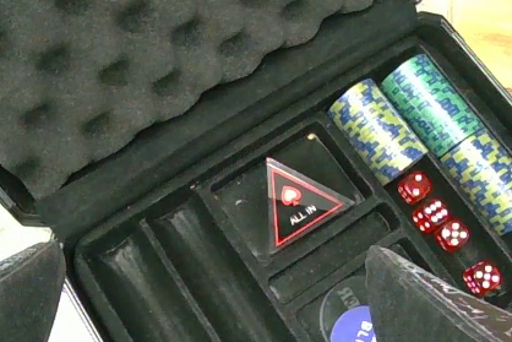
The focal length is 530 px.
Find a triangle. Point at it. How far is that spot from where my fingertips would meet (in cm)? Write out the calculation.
Where the fingertips would meet: pixel (212, 256), depth ≈ 14.9 cm
Triangle: pixel (305, 204), depth ≈ 37.4 cm
Ahead = object depth - fingertip depth = 37.4 - 14.9 = 22.5 cm
Right of the fingertips ≈ 5.7 cm
Down from the fingertips ≈ -1.1 cm
Straight-line distance = √(ahead² + right² + down²) = √(22.5² + 5.7² + (-1.1)²) = 23.2 cm
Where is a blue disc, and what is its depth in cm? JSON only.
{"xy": [352, 337], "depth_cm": 34.3}
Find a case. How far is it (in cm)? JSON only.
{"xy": [203, 304], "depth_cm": 35.1}
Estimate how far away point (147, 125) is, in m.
0.34
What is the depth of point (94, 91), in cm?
31.2
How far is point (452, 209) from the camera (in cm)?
36.8
